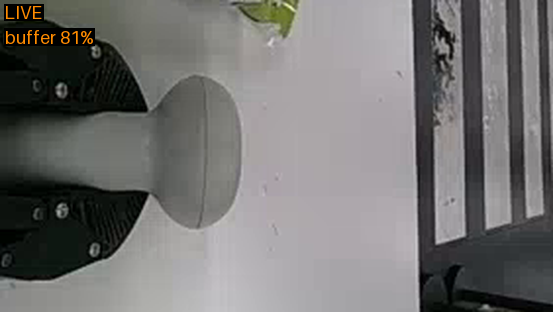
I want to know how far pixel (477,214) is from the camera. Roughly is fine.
~104 in
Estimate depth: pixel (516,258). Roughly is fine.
~125 in
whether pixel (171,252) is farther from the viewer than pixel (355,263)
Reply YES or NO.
NO
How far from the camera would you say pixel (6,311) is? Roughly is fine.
~7 in
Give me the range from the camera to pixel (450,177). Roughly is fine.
~92 in
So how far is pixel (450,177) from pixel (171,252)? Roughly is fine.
~92 in
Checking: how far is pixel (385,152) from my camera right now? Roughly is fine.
~16 in
